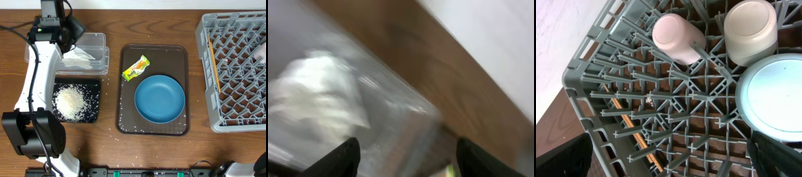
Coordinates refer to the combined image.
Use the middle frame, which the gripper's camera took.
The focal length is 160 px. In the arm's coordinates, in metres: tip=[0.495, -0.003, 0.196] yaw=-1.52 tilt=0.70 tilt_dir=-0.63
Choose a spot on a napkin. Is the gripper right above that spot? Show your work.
Napkin: at (317, 100)
Where the gripper would land: (350, 114)
Error right in the picture ≈ -0.052 m
Error up in the picture ≈ 0.024 m
Picture right, in the arm's axes = (cos(yaw), sin(yaw)) = (cos(-1.52), sin(-1.52)) = (0.051, -0.999)
Picture up, in the arm's axes = (-sin(yaw), cos(yaw)) = (0.999, 0.051)
Move = error right × picture right + error up × picture up = -0.052 × (0.051, -0.999) + 0.024 × (0.999, 0.051) = (0.021, 0.053) m
Target = tip + move = (0.495, -0.003) + (0.021, 0.053) = (0.516, 0.050) m
Distance to move = √(0.021² + 0.053²) = 0.057 m
Lined up (within 0.02 m)? 0.057 ≥ 0.02, so no
